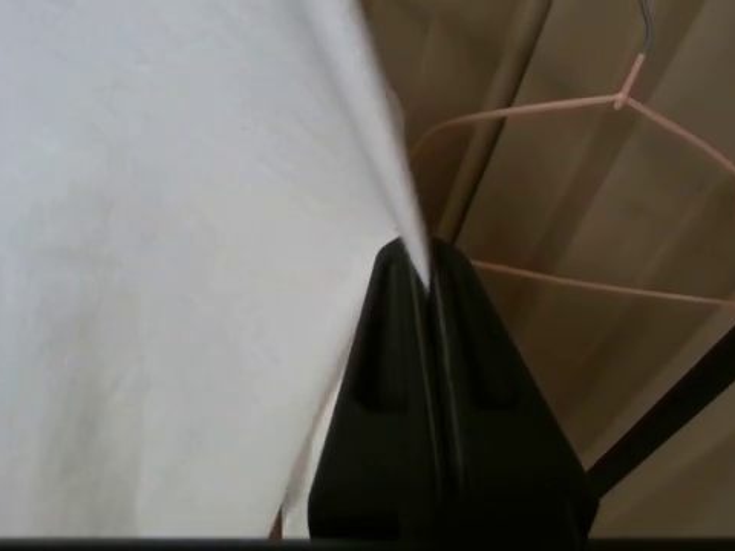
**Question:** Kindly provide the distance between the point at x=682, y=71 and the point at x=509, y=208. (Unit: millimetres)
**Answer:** approximately 314 millimetres

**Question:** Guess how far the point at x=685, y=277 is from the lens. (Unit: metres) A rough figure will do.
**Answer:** approximately 0.64 metres

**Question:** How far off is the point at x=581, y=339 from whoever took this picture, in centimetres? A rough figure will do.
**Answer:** approximately 80 centimetres

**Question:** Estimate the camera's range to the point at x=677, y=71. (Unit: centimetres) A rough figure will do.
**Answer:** approximately 57 centimetres

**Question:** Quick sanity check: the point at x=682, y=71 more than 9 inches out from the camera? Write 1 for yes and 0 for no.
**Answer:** 1

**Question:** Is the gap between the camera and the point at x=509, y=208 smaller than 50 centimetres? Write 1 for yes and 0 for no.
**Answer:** 0

